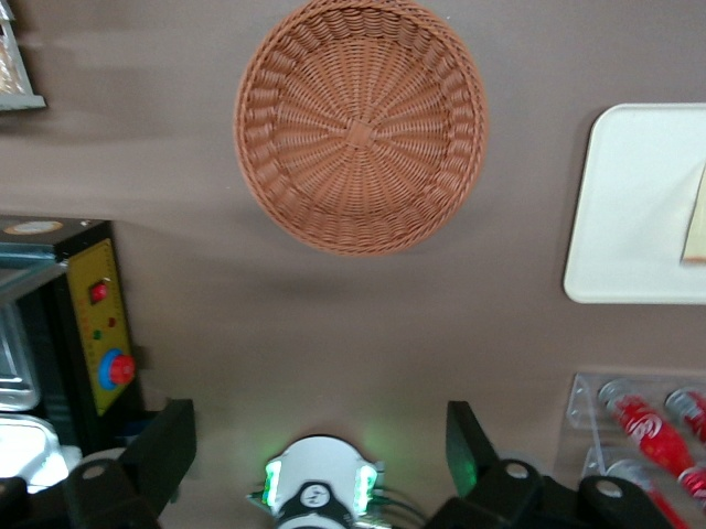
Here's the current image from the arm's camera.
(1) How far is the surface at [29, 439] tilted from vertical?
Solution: 85°
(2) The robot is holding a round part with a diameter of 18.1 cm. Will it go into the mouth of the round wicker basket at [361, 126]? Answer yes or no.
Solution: yes
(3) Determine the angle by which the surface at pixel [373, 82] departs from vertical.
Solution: 88°
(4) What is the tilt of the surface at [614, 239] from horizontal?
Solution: 0°
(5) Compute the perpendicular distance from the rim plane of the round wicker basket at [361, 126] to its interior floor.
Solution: 4.7 cm
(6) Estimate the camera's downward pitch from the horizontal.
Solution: 69°
